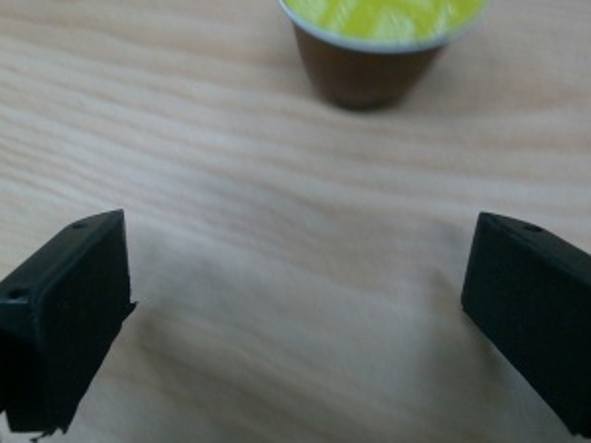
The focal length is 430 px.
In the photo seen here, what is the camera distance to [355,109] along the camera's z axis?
5.35 inches

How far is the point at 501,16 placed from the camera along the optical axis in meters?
0.157

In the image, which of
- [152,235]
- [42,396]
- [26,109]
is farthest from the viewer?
[26,109]

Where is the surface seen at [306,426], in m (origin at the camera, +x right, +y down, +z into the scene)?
(0.002, 0.044, 0.093)

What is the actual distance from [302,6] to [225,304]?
7.6 centimetres

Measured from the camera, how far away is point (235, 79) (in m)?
0.143

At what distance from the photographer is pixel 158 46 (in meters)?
0.151

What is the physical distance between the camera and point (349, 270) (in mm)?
110

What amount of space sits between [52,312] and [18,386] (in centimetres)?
1.2

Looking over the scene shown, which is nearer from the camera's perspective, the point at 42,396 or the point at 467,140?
the point at 42,396

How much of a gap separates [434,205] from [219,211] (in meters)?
0.058

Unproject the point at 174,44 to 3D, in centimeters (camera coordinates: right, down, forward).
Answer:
(-4.4, -6.5, 15.1)

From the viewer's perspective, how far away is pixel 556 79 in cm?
14.2

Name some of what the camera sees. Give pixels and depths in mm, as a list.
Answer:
- small capsule (375,30): 101 mm

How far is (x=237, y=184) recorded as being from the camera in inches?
4.81

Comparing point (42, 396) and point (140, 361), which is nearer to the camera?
point (42, 396)

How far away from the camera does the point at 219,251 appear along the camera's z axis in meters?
0.112

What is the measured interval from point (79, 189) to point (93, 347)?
64mm
